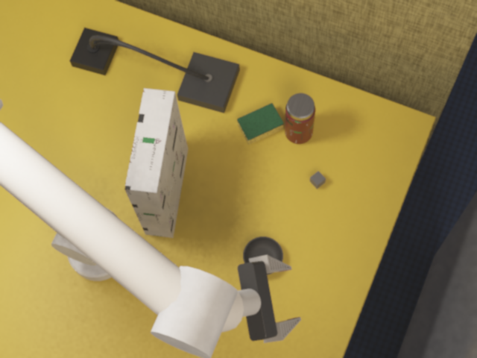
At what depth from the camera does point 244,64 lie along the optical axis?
6.247 ft

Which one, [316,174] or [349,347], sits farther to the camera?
[349,347]

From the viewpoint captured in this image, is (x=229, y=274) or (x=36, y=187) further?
(x=229, y=274)

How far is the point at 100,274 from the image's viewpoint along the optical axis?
5.585ft

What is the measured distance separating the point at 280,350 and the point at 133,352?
0.29 m

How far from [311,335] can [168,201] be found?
39.3 cm

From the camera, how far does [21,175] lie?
1196mm

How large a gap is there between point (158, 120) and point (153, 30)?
455 mm

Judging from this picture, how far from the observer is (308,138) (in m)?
1.81

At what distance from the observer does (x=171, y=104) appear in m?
1.57

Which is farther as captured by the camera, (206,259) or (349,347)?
(349,347)

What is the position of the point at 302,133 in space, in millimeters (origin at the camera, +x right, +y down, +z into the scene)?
(136, -96, 1769)

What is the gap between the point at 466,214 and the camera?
2132 millimetres

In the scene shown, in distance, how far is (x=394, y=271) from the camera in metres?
2.65

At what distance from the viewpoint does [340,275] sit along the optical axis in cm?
171.9

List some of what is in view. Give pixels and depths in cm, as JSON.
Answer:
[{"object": "sponge", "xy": [260, 123], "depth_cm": 181.7}, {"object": "box", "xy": [157, 163], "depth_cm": 152.8}]

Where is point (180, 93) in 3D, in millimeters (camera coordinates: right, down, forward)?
(-127, -187, 1846)

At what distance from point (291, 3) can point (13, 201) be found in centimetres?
74.9
